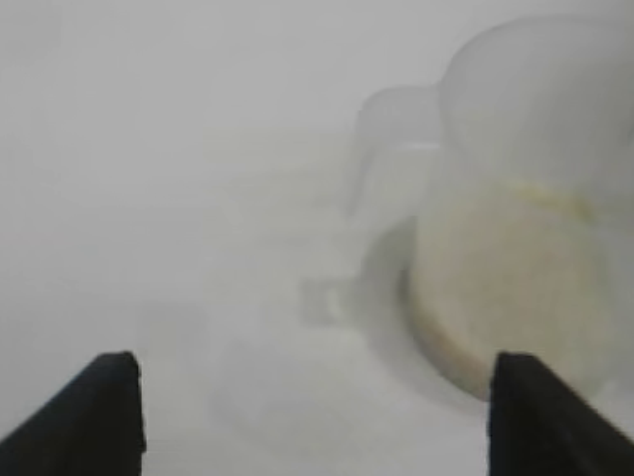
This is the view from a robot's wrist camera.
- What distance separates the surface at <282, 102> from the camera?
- 11.7 inches
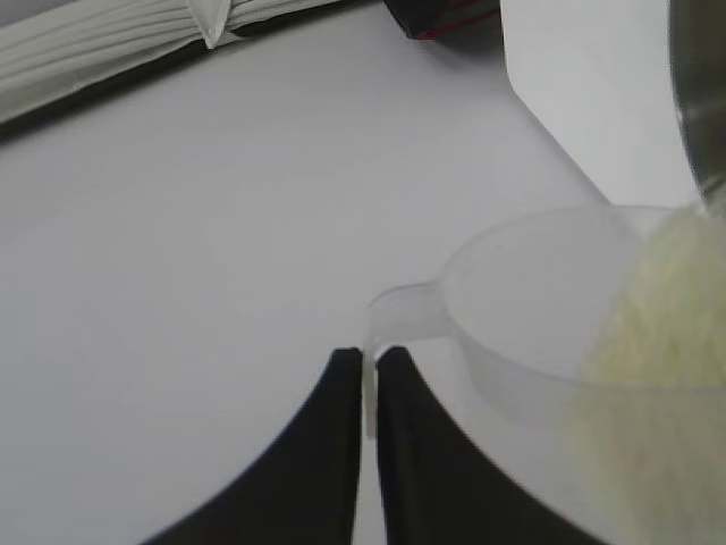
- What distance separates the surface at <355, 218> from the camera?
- 24.7 inches
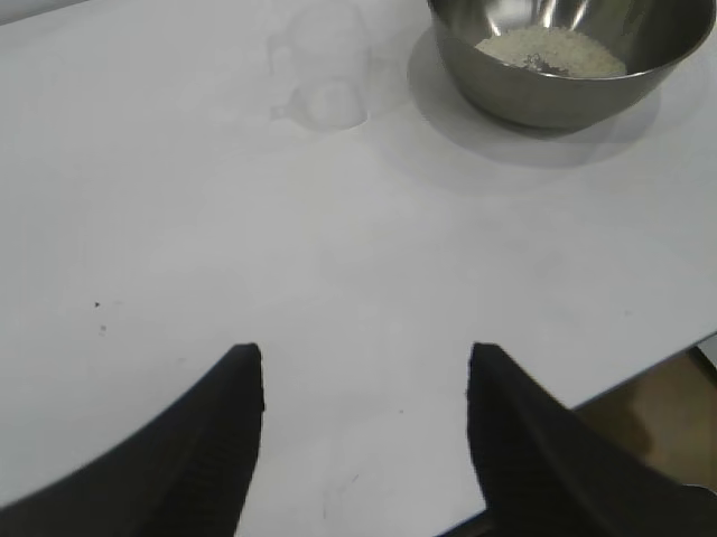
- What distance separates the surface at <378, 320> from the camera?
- 15.0 inches
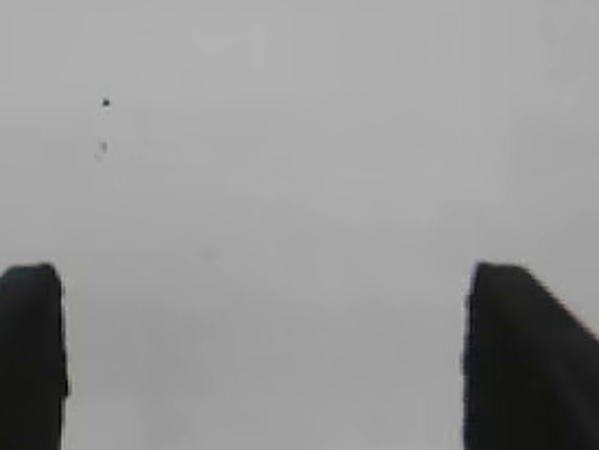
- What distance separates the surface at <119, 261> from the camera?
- 15.2 inches
